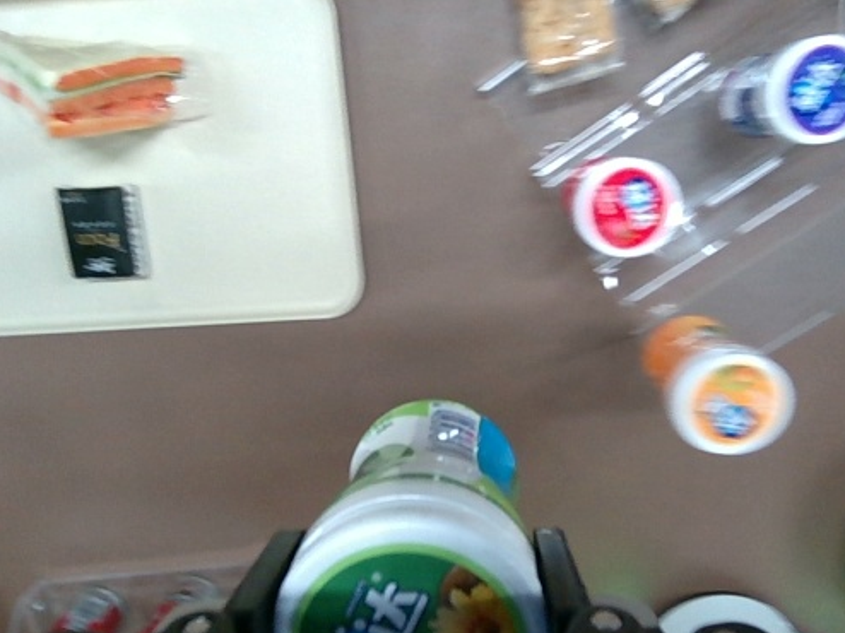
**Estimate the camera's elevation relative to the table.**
54.0 centimetres

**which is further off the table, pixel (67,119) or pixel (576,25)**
pixel (67,119)

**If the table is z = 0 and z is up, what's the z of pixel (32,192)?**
0.0 centimetres

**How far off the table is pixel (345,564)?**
43.2 centimetres

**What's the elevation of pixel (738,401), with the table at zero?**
23.3 centimetres

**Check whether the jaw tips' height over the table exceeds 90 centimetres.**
no

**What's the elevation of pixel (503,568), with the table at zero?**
43.1 centimetres

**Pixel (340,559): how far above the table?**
43.2 centimetres

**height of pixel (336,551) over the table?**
43.2 centimetres

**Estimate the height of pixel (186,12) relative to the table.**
0.0 centimetres

